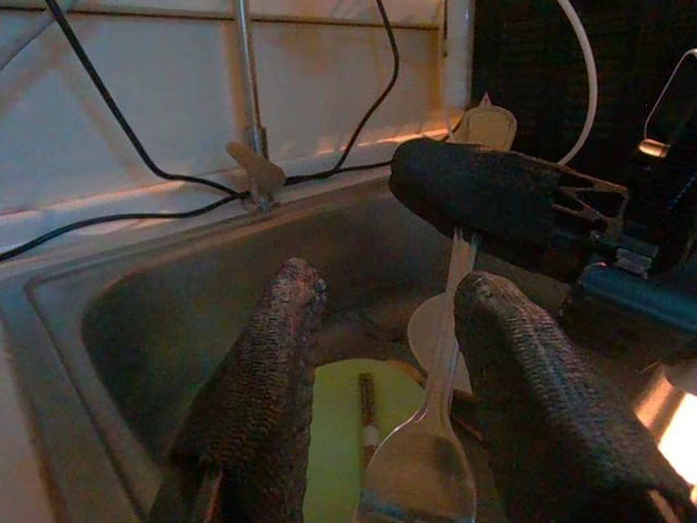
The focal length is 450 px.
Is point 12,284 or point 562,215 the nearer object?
point 562,215

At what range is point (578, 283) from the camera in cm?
13.0

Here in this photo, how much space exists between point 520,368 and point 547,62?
0.554 metres

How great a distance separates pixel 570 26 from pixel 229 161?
16.46 inches

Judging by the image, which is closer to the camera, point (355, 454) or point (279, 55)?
point (355, 454)

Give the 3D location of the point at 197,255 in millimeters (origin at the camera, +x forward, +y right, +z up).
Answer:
(429, -151, 9)

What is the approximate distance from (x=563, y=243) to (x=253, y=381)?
0.361ft

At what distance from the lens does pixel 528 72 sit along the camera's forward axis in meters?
0.536

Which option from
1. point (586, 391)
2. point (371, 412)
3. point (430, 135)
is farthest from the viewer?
point (430, 135)

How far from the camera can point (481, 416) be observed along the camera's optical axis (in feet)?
0.268

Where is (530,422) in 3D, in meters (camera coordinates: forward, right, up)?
(0.065, 0.026, -0.023)

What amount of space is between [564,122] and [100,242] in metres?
0.525

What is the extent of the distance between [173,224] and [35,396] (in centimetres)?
25.9

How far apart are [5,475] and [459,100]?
2.007 feet

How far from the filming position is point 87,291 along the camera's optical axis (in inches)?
13.80

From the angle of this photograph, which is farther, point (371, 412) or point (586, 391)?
point (371, 412)

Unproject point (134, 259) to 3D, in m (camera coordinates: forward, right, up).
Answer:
(0.397, -0.197, 0.004)

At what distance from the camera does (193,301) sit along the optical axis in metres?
0.431

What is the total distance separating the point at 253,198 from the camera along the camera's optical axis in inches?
20.11

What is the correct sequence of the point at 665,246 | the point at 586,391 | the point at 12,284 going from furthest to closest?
1. the point at 12,284
2. the point at 665,246
3. the point at 586,391

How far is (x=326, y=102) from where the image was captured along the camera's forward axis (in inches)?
23.59

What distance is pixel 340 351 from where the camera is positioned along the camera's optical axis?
0.538 metres

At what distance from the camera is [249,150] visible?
1.475ft
